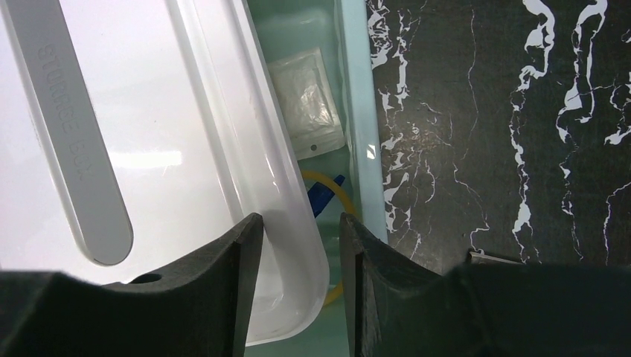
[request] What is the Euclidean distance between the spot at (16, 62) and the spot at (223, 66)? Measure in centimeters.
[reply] 10.8 centimeters
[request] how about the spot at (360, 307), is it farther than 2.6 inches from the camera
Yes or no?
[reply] yes
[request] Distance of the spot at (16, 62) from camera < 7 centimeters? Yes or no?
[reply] no
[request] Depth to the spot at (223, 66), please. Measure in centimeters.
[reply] 15.1 centimeters
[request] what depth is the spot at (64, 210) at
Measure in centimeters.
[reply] 17.0 centimeters
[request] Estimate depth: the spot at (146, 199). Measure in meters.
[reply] 0.168 meters
